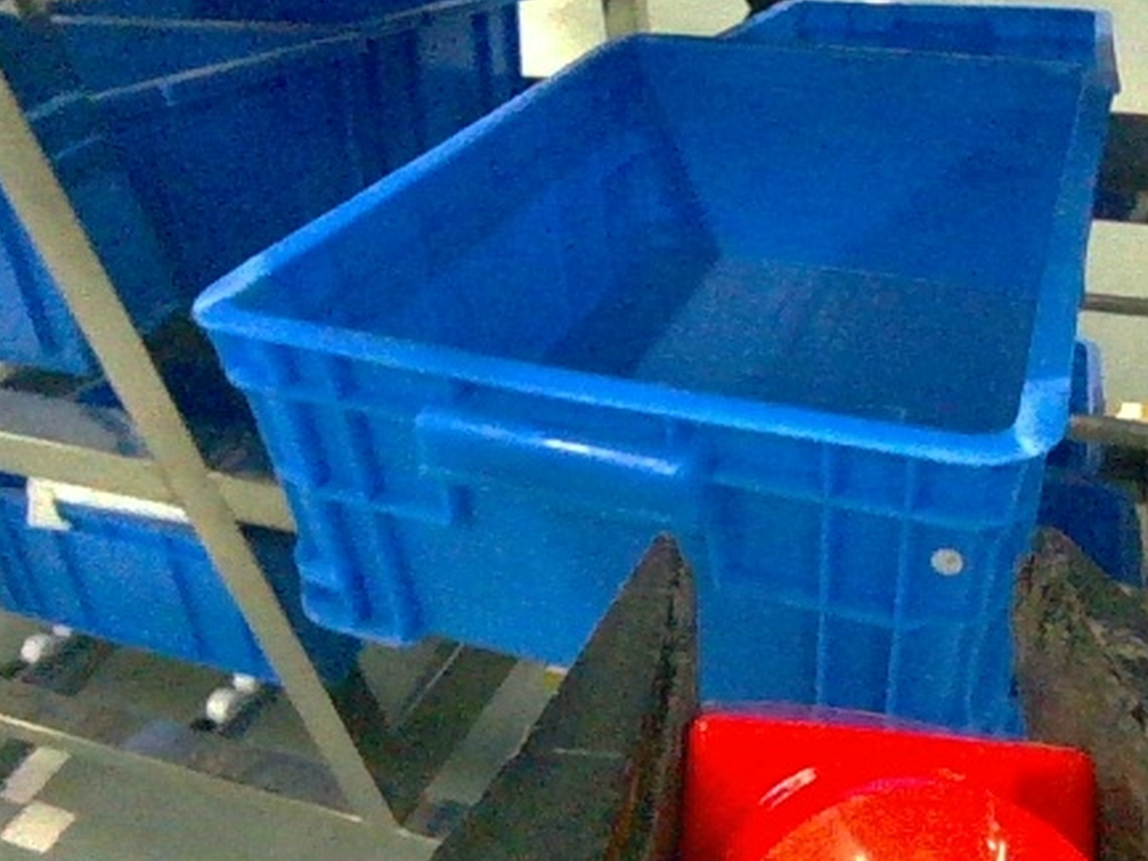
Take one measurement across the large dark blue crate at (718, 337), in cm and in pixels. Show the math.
Actual span ≈ 32.4 cm
Edge pixels: (221, 280), (1069, 378)
Span in the image = √((1069 - 221)² + (378 - 280)²) = 854 px
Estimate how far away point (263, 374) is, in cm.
40.6
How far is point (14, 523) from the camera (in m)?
1.009
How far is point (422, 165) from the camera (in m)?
0.526
